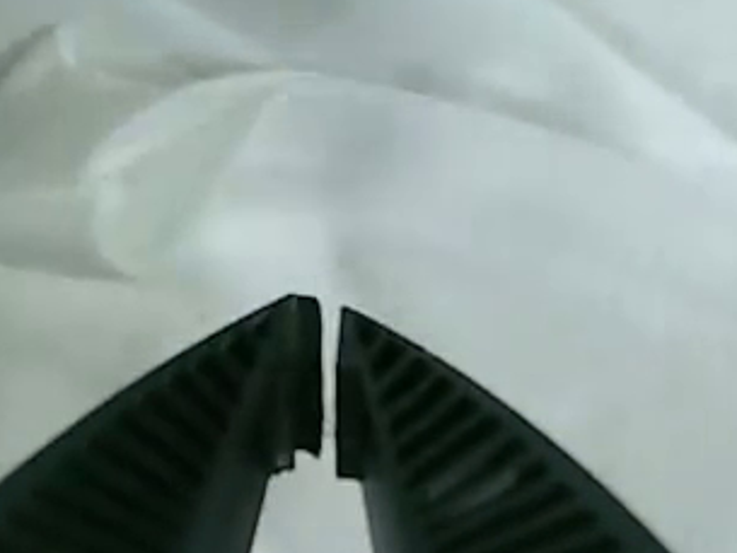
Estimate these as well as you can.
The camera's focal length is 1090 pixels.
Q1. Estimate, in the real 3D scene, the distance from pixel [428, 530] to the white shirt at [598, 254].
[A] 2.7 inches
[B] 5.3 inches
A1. A

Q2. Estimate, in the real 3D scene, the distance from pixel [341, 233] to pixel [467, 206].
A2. 0.7 inches.

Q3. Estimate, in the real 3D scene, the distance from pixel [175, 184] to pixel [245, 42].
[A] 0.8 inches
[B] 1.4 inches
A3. A

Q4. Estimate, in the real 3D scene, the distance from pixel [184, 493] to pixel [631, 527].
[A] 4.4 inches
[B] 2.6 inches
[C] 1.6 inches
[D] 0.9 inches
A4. C

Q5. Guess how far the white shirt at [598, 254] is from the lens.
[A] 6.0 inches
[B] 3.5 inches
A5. A

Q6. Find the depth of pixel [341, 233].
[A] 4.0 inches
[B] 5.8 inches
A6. B

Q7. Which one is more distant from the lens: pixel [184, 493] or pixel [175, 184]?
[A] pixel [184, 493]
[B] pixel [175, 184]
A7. B

